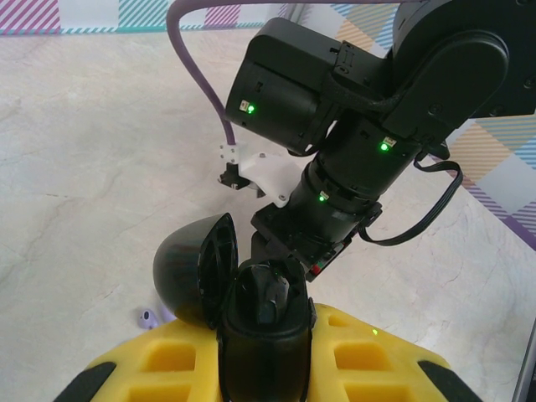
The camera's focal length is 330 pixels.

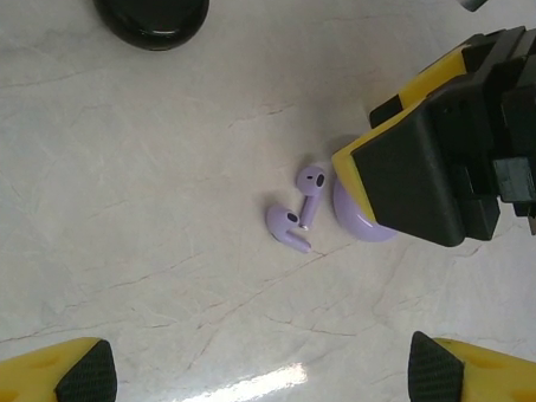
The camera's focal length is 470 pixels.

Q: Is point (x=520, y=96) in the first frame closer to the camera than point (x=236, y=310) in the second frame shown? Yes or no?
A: yes
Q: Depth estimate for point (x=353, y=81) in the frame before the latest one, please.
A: approximately 0.178 meters
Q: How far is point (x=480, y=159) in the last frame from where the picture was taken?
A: approximately 0.173 meters
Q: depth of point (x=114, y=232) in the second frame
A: approximately 0.197 meters
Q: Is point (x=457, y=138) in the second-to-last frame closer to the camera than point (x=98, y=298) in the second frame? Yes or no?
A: no
